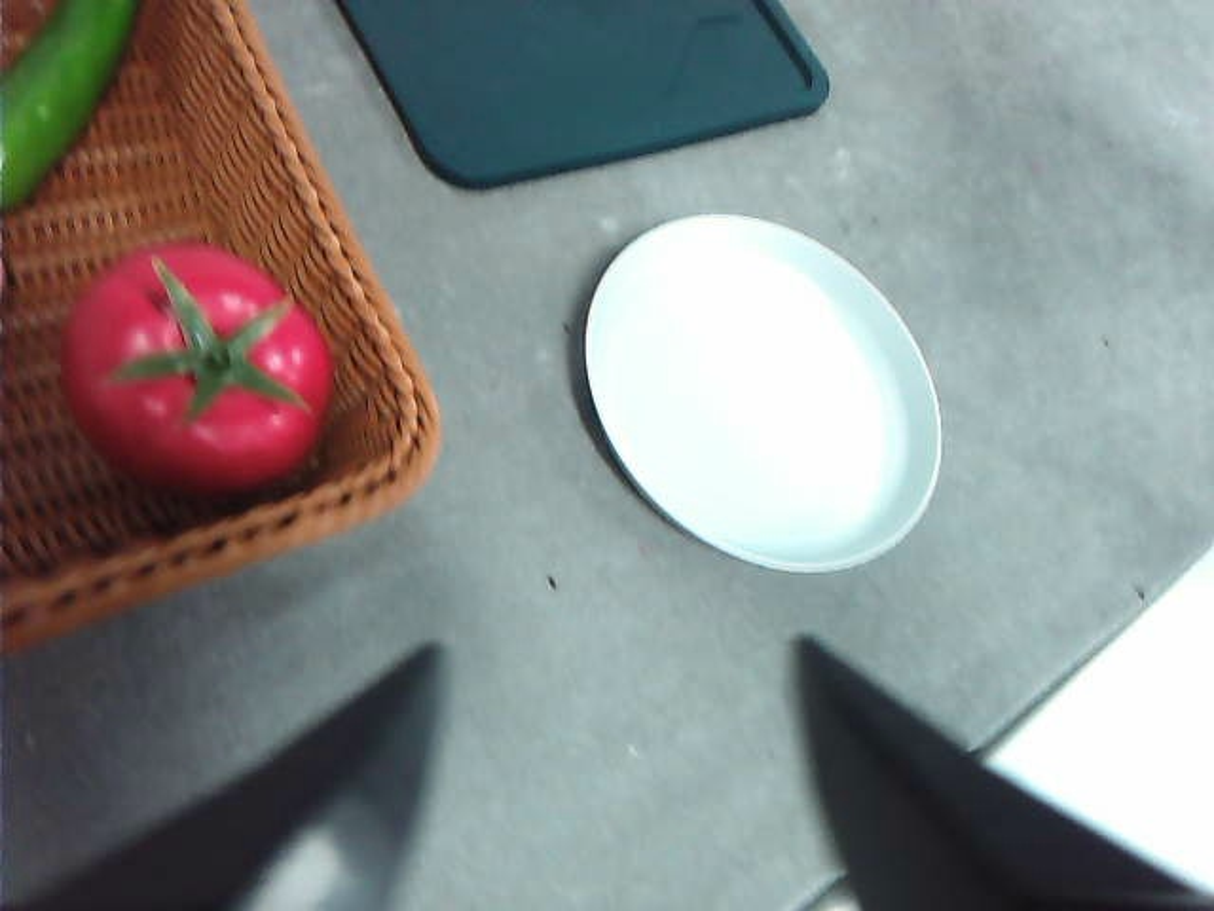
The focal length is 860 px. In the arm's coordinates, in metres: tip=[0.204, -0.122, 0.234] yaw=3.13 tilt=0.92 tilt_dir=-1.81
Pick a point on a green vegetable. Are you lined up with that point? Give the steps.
Green vegetable: pixel (57, 86)
Going straight down, the gripper lands at: (453, 840)
Error right in the image ≈ -0.177 m
Error up in the image ≈ 0.248 m
Image right, in the arm's axes = (cos(yaw), sin(yaw)) = (cos(3.13), sin(3.13)) = (-1.000, 0.012)
Image up, in the arm's axes = (-sin(yaw), cos(yaw)) = (-0.012, -1.000)
Move = error right × image right + error up × image up = -0.177 × (-1.000, 0.012) + 0.248 × (-0.012, -1.000) = (0.174, -0.250) m
Goal = tip + move = (0.204, -0.122) + (0.174, -0.250) = (0.378, -0.372) m
Distance to move = √(0.174² + (-0.250)²) = 0.305 m
Lined up (within 0.02 m)? 0.305 ≥ 0.02, so no
